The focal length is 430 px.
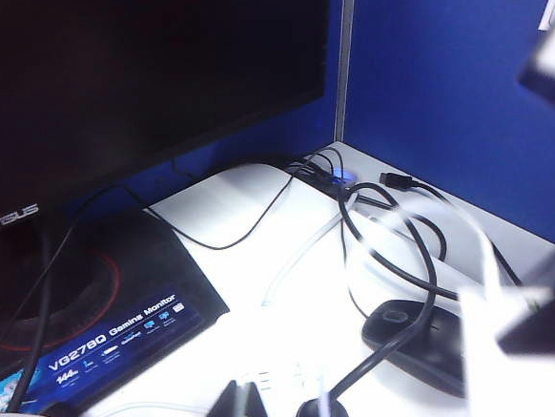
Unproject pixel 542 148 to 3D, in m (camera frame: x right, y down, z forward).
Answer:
(0.314, -0.071, 0.512)

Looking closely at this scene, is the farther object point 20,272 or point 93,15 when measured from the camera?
point 20,272

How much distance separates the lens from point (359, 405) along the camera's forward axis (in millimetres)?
331

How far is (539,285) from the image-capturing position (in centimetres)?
19.1

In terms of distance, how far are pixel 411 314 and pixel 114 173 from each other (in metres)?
0.271

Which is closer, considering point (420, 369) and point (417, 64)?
point (420, 369)

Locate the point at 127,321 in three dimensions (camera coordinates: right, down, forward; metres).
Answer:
(-0.129, 0.097, 0.375)

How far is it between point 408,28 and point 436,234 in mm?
274

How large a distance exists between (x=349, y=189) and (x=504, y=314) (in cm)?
43.0

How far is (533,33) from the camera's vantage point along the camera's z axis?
46.4cm

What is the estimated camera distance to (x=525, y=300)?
183 mm

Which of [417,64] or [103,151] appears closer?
[103,151]

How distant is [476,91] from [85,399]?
53.1 centimetres

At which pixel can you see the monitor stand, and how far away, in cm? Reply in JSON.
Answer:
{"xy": [94, 296], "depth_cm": 39.5}

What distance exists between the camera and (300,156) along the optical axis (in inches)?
28.09

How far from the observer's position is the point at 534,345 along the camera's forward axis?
170mm

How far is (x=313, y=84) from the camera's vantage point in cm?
45.0

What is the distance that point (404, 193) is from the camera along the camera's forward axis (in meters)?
0.640

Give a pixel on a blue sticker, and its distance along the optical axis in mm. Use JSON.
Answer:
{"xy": [114, 344], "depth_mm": 357}
